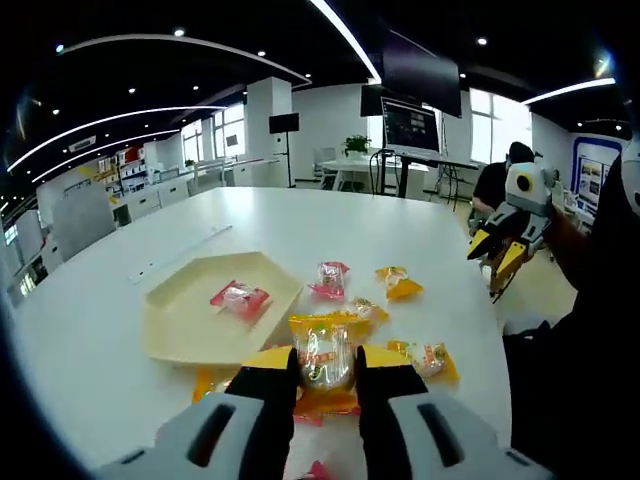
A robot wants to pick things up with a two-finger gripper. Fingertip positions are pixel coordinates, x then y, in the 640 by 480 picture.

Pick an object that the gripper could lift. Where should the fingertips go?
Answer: [[309, 281], [351, 286]]

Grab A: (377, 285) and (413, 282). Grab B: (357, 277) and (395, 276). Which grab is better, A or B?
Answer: A

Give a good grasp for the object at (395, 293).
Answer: [[377, 298], [428, 294]]

